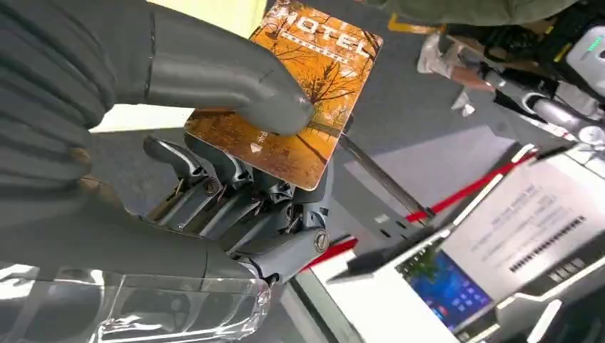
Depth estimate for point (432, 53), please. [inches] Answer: 78.5 in
